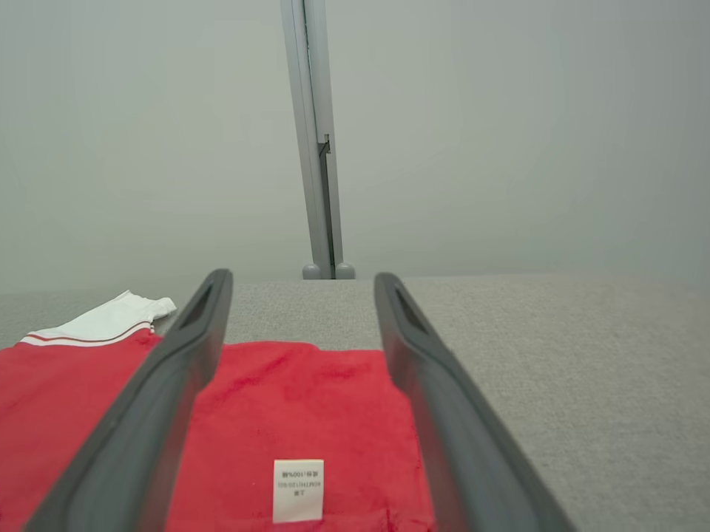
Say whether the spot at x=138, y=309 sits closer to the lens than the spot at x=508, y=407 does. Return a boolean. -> false
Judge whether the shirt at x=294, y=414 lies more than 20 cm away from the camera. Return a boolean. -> true
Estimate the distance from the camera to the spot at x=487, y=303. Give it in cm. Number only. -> 38.8
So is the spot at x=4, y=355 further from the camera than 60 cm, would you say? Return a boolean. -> false
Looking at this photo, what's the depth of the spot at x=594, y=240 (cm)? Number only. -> 69.5
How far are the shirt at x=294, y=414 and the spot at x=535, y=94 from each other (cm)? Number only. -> 59.8
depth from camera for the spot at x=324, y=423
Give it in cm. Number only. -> 24.8
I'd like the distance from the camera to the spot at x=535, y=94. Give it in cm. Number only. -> 59.1
